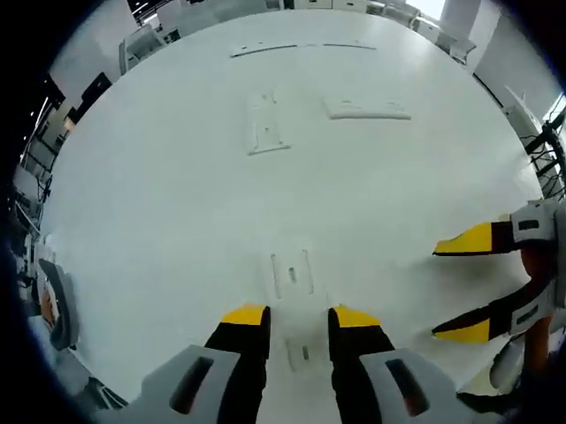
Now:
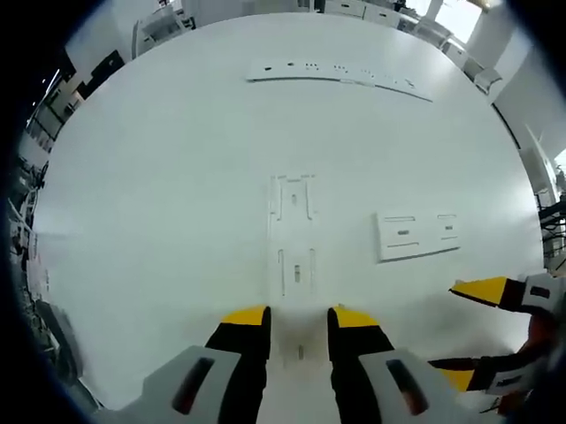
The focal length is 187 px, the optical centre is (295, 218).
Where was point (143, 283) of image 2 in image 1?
[148, 258]
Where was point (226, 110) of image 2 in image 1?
[214, 102]
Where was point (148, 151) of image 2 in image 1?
[147, 147]
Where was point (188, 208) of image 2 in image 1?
[187, 181]
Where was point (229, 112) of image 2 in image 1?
[216, 102]
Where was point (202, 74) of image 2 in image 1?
[187, 78]
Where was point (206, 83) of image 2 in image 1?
[193, 84]
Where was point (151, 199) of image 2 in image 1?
[153, 182]
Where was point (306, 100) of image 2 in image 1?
[282, 82]
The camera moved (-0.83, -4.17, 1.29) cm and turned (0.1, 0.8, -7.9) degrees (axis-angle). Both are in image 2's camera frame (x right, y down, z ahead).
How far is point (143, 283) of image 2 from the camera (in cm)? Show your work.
In image 1: (148, 258)
Lens distortion: too large to triangulate
Depth by eye ≈ 12.4 cm
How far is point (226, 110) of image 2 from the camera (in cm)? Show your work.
In image 1: (214, 102)
Lens distortion: too large to triangulate
Depth by eye ≈ 17.8 cm
